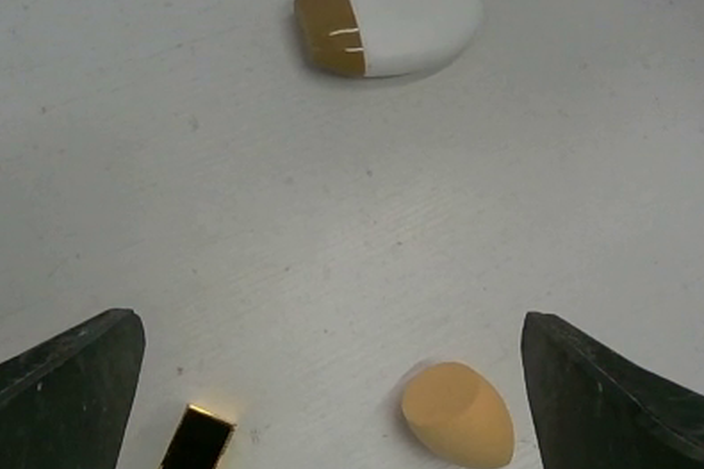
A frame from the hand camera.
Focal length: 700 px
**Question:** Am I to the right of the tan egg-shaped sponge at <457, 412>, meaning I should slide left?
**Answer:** No

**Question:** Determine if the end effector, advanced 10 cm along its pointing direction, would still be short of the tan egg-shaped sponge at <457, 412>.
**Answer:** No

